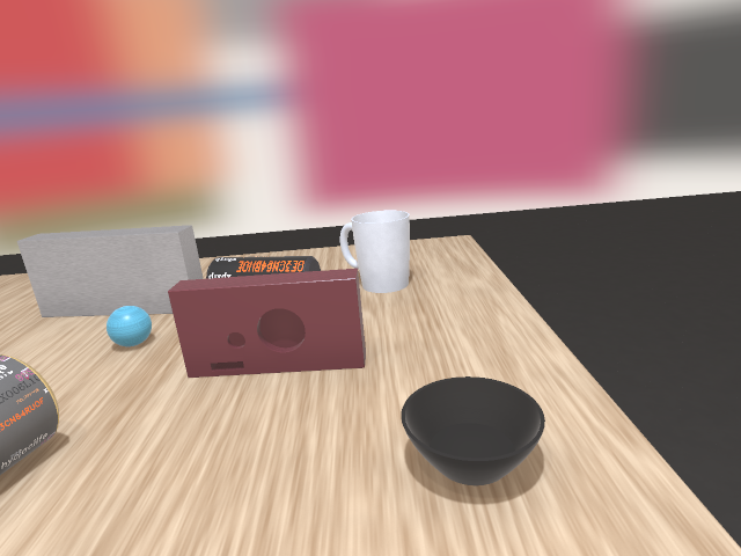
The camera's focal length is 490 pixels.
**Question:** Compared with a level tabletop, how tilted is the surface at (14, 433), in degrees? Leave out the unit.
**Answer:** 88

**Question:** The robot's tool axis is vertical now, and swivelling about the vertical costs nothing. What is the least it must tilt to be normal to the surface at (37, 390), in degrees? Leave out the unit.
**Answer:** 67

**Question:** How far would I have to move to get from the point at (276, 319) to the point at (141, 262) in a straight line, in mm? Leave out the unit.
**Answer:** 244

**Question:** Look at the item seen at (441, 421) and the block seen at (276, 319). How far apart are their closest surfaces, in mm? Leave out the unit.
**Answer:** 100

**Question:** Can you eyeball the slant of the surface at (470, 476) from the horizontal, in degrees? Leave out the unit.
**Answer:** 58

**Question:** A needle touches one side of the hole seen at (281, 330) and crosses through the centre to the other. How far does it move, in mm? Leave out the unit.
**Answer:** 42

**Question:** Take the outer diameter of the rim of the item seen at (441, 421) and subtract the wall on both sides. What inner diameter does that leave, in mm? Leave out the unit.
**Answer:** 81

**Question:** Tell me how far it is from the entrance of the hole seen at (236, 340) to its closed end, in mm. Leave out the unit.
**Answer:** 5

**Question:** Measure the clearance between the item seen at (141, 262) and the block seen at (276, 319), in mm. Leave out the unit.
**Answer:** 138

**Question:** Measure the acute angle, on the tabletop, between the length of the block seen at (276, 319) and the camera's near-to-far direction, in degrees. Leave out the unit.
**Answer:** 86

